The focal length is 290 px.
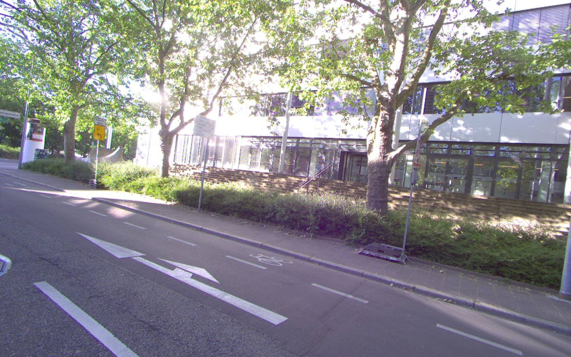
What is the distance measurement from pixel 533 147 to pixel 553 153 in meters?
4.68

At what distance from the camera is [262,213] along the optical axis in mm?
10077

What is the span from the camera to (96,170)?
15942mm

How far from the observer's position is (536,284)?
6.23 metres

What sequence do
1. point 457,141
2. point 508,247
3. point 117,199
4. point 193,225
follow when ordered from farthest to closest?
point 457,141 → point 117,199 → point 193,225 → point 508,247

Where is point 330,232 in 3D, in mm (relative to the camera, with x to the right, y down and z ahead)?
(1337, 1341, 8932)

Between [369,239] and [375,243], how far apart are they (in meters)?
0.17

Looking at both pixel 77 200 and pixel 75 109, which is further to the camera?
pixel 75 109

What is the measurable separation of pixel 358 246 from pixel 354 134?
15.0 metres

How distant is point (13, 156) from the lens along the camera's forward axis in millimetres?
40275

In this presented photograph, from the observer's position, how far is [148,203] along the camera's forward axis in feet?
40.4

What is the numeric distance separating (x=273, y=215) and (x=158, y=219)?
376 cm

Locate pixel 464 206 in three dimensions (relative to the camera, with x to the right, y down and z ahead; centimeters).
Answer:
(806, 89, 1331)

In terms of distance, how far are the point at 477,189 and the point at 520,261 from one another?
52.9ft

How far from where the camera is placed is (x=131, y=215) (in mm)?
9687

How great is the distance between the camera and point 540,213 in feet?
39.9

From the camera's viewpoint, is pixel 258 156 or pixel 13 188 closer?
pixel 13 188

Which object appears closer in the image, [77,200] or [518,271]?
[518,271]

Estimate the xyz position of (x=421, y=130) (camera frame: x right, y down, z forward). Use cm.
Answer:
(316, -127, 688)

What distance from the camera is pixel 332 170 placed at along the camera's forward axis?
74.7 feet

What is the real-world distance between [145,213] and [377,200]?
25.3 feet

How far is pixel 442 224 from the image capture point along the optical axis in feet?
27.8

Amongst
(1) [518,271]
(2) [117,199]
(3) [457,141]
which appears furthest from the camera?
(3) [457,141]
